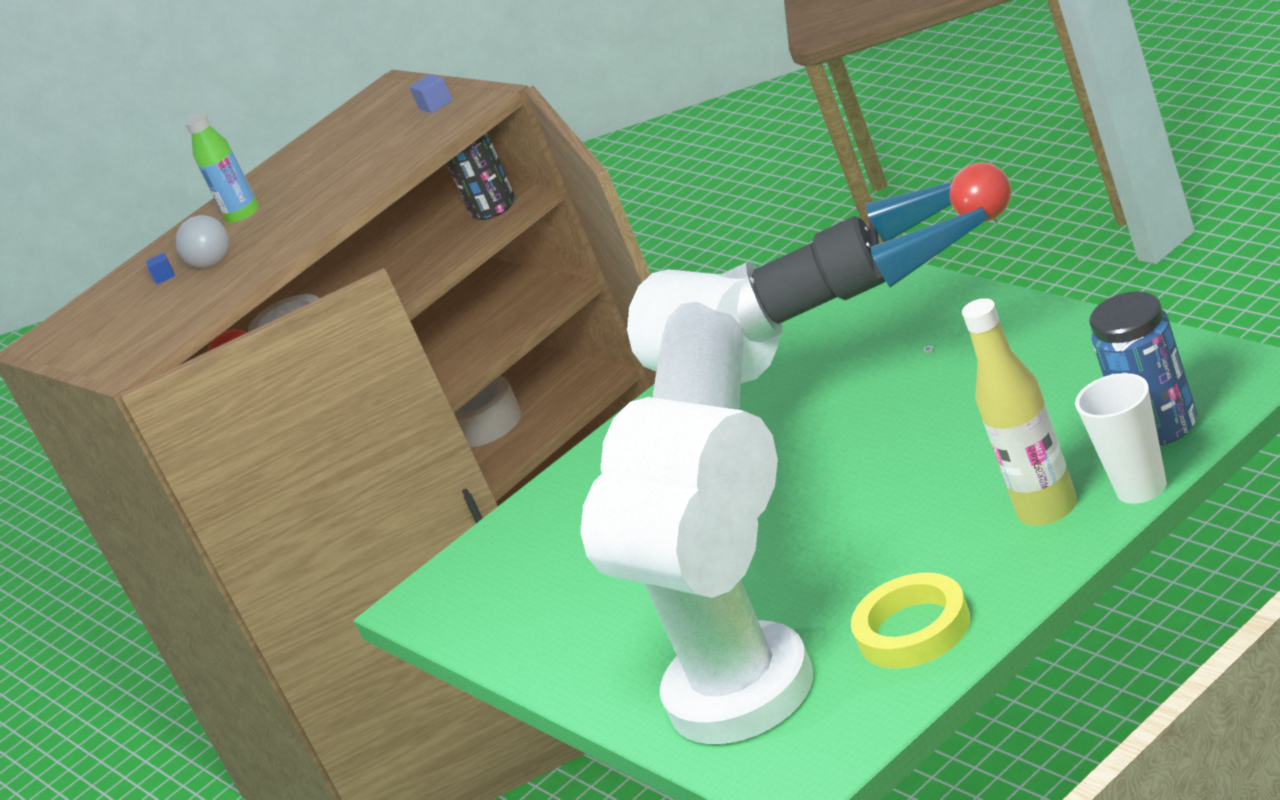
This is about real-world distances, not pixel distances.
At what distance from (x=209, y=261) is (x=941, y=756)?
1.112 meters

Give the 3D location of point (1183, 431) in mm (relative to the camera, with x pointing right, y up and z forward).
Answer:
(521, -30, 2559)

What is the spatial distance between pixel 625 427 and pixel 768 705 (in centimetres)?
28.3

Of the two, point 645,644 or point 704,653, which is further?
point 645,644

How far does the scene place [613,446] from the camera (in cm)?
238.4

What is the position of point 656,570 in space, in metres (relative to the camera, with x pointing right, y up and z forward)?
(0.014, -0.149, 2.333)

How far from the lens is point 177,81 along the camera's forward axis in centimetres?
517.7

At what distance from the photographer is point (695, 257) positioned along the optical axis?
4.662 m

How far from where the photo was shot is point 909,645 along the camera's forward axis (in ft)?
7.907

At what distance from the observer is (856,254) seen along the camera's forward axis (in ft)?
8.739

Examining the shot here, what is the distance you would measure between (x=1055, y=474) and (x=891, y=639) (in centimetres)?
23.4

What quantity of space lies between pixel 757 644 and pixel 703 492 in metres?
0.182

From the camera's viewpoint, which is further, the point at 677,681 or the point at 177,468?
the point at 177,468

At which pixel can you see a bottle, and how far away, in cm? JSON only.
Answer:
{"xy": [1018, 423], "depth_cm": 247.1}

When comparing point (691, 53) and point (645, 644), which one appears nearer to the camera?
point (645, 644)

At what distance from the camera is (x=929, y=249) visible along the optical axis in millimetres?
2640

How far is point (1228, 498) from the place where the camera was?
3.546m

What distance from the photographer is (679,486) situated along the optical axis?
233.0 centimetres
